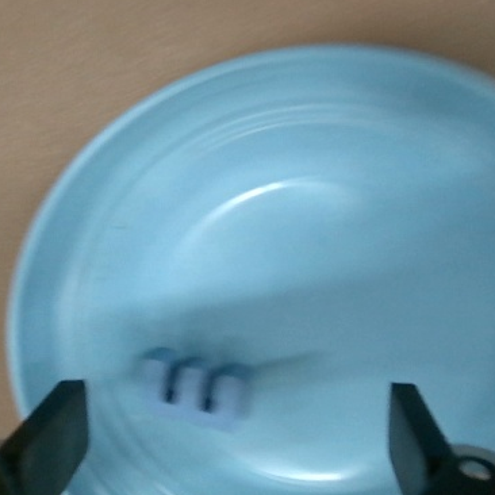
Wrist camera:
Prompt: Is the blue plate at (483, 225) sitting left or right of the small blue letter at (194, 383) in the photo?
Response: right

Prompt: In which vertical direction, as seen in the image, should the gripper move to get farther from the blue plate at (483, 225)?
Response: down

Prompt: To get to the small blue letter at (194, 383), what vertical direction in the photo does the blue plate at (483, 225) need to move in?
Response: down

